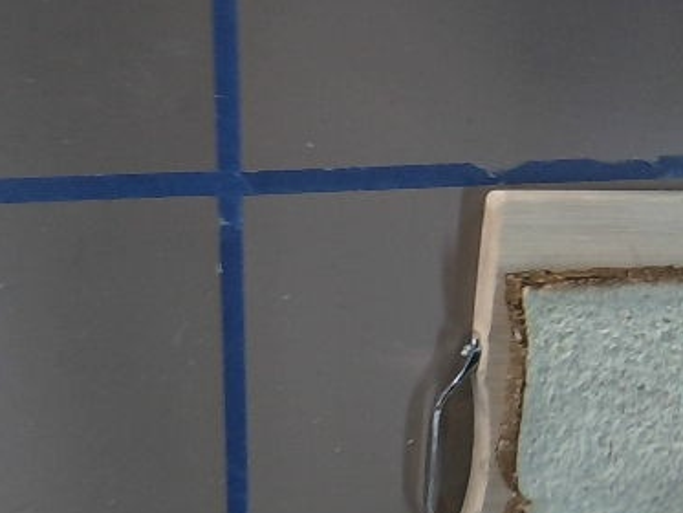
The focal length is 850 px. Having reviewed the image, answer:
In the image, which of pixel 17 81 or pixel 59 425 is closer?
pixel 17 81

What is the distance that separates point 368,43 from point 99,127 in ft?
0.368

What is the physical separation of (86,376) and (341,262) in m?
0.118

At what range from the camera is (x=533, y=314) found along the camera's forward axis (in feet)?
1.147

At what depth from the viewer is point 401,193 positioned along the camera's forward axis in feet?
1.181

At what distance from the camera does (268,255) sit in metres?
0.355

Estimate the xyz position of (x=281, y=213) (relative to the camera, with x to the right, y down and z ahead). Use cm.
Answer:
(-2.5, -1.8, 35.2)

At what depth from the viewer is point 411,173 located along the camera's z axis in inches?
14.13

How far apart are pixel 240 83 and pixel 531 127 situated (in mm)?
124

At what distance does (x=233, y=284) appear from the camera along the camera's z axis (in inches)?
13.98

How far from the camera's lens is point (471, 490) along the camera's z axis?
38.8cm

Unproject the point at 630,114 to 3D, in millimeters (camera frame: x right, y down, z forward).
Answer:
(123, -60, 371)

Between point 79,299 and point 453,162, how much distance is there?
166 millimetres

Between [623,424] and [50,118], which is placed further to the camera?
[623,424]

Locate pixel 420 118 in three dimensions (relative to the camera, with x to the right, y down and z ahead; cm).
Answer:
(3.2, -5.7, 35.5)

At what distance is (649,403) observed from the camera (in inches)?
14.63

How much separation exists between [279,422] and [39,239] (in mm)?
129

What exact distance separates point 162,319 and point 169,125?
0.264 feet

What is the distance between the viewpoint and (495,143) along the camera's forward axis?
363 mm

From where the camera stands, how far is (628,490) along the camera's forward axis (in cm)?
37.7

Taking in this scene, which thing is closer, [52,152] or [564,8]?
[52,152]
